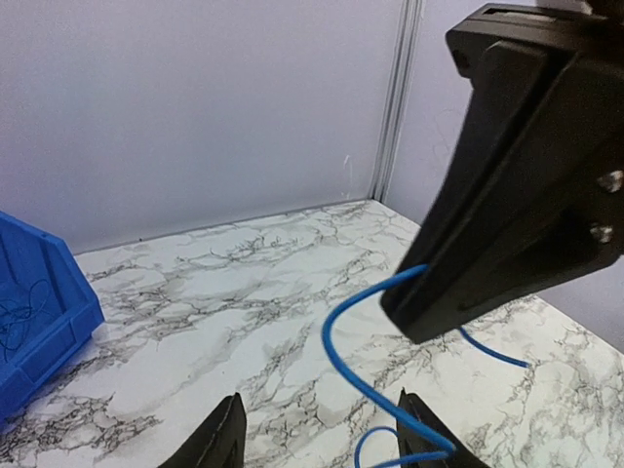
### State the lateral offset of the blue plastic bin at (51,312) with respect to the gripper tips. In centimetres, please. Just the number. Count right as positive.
-32.0

### Along the tool's pointing axis, how far past the tip is the blue plastic bin at (51,312) in centimetres? Just the number.
17.1

